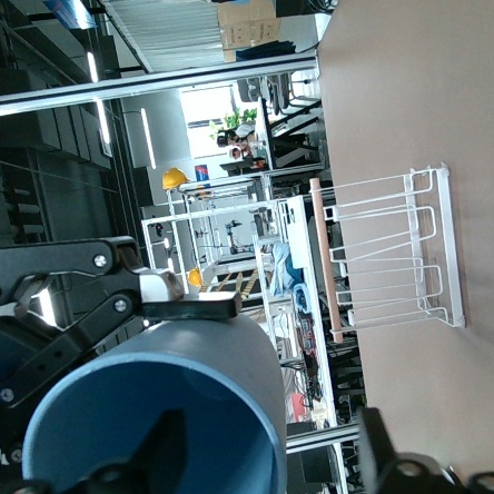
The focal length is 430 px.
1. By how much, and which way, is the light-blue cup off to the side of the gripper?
left: 1.9 centimeters
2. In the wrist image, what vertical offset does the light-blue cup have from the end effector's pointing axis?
up: 2.8 centimeters
